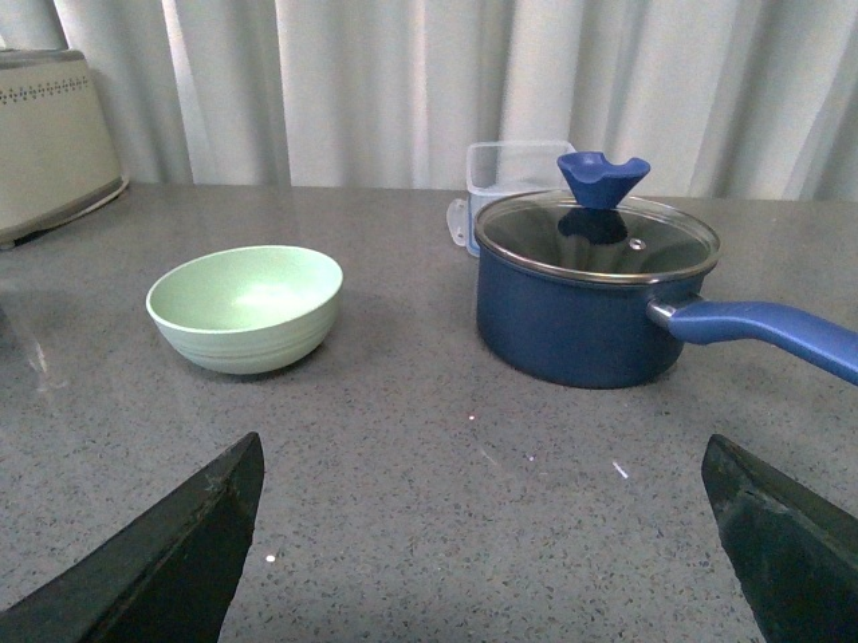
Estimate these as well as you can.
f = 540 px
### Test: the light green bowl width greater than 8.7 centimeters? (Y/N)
Y

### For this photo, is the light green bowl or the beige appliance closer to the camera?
The light green bowl

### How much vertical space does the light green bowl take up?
5.8 centimeters

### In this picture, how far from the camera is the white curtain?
70.1 centimeters

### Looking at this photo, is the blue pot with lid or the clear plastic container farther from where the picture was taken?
The clear plastic container

